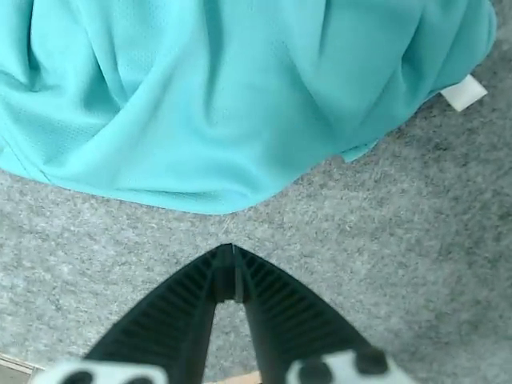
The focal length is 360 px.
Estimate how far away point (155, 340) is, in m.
0.083
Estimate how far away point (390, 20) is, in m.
0.127
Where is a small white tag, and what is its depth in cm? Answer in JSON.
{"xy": [464, 91], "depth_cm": 15.4}
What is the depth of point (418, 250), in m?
0.203
